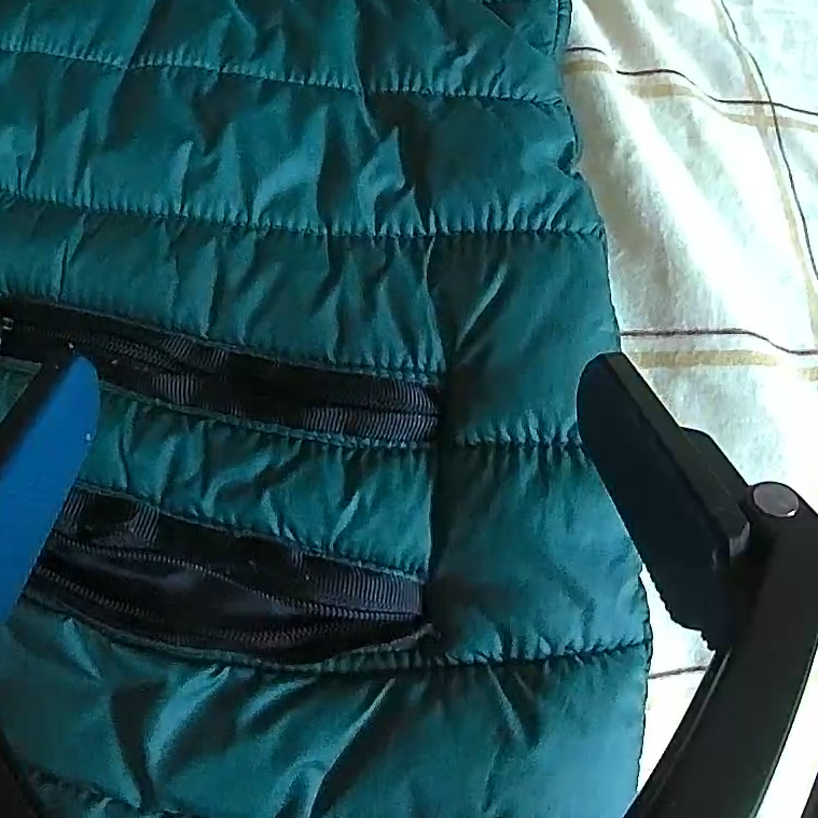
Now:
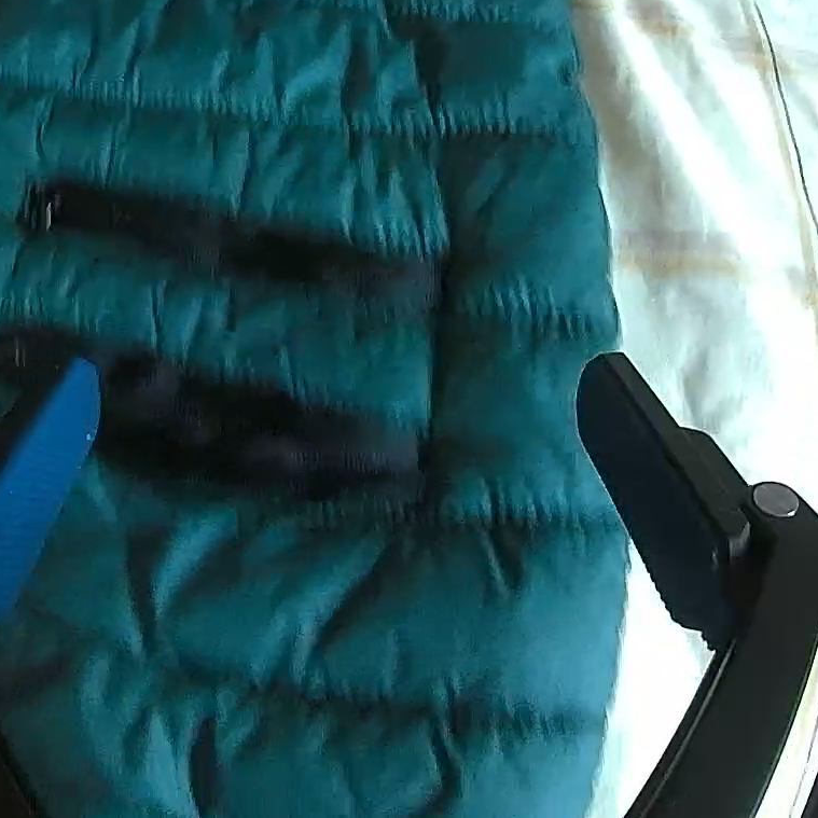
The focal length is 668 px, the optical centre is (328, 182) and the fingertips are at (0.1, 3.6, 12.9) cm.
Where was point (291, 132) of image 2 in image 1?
[264, 239]
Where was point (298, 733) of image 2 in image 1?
out of view
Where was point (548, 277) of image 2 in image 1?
[555, 398]
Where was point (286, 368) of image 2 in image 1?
[270, 511]
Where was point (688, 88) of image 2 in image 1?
[687, 155]
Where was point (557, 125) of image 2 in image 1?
[559, 219]
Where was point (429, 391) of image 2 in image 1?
[430, 533]
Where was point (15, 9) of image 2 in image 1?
out of view
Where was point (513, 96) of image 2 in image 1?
[510, 190]
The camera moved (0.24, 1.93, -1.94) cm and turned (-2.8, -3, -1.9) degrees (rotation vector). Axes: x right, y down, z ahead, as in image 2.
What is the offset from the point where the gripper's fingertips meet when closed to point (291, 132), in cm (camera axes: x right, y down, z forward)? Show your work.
In image 1: (264, 239)
Lens distortion: small
Without the rotation = (264, 239) rotated by (2.8, 3, 1.9) degrees = (298, 205)
Disparity in y = 205 − 132 = 73 px
Pixels from centre = 205 − 182 = 23 px
Depth = (focal length × move down − pixels from centre × move ahead) / disparity = (668 × 1.93 − 23 × (-1.94)) / 73 = (1289.24 − (-44.62)) / 73 = 1333.86 / 73 = 18.3 cm
Right of the camera = (x − centre x) × depth / focal length = (291 − 328) × 18.3 / 668 = -1.0 cm
Down from the camera = (y − centre y) × depth / focal length = (132 − 182) × 18.3 / 668 = -1.4 cm
Offset = (right, down, depth) − fingertips = (-1.0, -1.4, 18.3) − (0.1, 3.6, 12.9) = (-1.1, -5.0, 5.4) cm
Between the fingers? no
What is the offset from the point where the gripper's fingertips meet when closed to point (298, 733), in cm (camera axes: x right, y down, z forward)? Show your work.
In image 1: out of view, so can't triangulate
Depth ≈ 10.3 cm
Right of the camera ≈ -0.6 cm
Down from the camera ≈ 11.4 cm
Offset = (right, down, depth) − fingertips = (-0.6, 11.4, 10.3) − (0.1, 3.6, 12.9) = (-0.7, 7.8, -2.6) cm
Between the fingers? no
